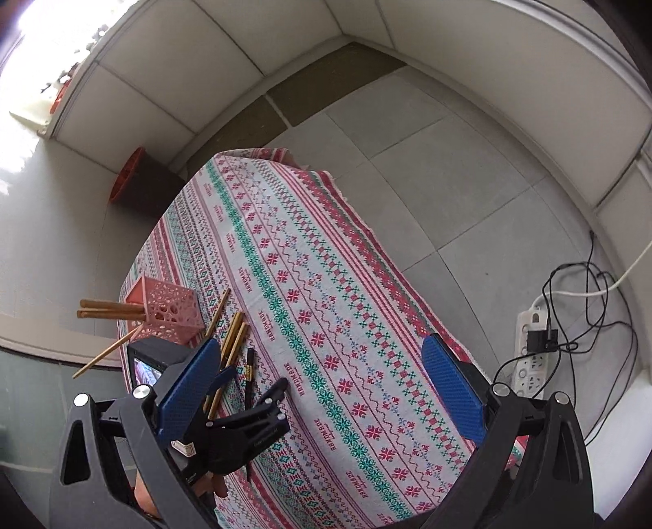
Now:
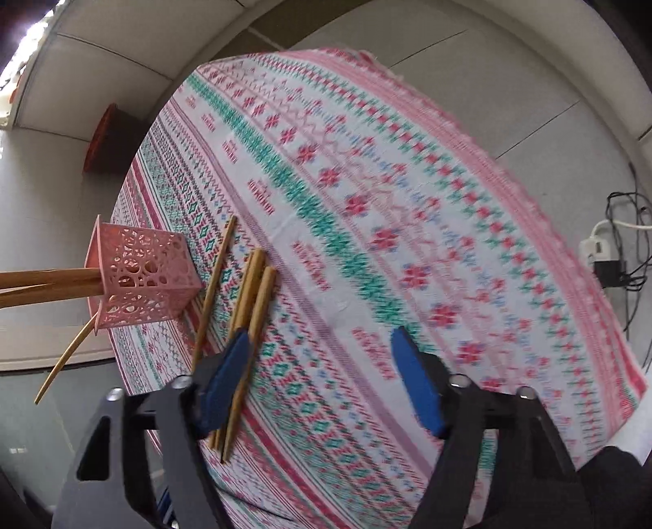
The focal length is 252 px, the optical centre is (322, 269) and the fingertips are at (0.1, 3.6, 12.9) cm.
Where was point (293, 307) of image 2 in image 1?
[255, 347]
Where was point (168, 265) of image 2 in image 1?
[184, 310]
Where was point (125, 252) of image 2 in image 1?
[158, 297]
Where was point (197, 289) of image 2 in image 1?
[200, 328]
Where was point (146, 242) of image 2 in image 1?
[171, 293]
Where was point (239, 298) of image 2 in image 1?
[226, 338]
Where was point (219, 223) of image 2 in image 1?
[220, 290]
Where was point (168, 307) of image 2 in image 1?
[180, 337]
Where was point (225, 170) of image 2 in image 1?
[226, 255]
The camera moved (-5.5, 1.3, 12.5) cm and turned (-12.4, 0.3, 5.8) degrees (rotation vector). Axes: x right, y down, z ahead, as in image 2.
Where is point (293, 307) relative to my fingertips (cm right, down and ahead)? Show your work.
In image 1: (255, 347)
Lens distortion: too large to triangulate
Depth ≈ 17.3 cm
Right of the camera = (x - centre x) × depth / focal length = (293 - 322) × 17.3 / 252 = -2.0 cm
Down from the camera = (y - centre y) × depth / focal length = (307 - 269) × 17.3 / 252 = 2.6 cm
Offset = (right, down, depth) - fingertips = (-2.0, 2.6, 17.3) - (0.1, 3.6, 12.9) = (-2.1, -1.0, 4.4) cm
Is that point where the fingertips would close? no
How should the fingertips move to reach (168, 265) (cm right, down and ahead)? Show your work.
In image 1: (184, 310)
Lens distortion: too large to triangulate
Depth ≈ 19.4 cm
Right of the camera ≈ -13.7 cm
Down from the camera ≈ -0.4 cm
Offset = (right, down, depth) - fingertips = (-13.7, -0.4, 19.4) - (0.1, 3.6, 12.9) = (-13.8, -4.0, 6.5) cm
Is that point where the fingertips would close? no
